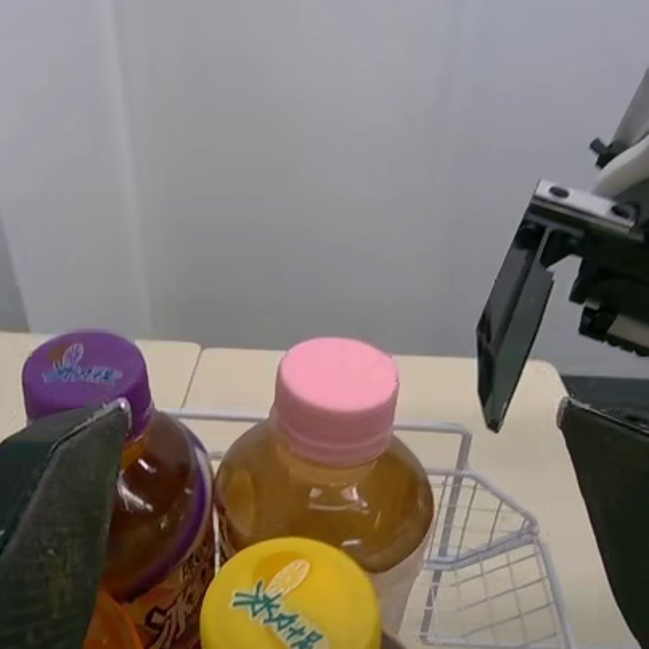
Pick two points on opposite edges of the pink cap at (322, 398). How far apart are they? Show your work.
True span ~ 2.9 cm
Edge pixels: (276, 391), (393, 411)
Apparent span = sqrt((393 - 276)**2 + (411 - 391)**2) = 119 px
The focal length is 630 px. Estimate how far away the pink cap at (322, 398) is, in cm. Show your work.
Depth = focal length * true span / apparent span = 630 * 2.9 / 119 = 15.4 cm
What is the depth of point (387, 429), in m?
0.152
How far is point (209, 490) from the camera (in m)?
0.169
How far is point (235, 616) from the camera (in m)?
0.102
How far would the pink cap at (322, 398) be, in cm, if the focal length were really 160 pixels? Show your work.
Depth = focal length * true span / apparent span = 160 * 2.9 / 119 = 3.9 cm
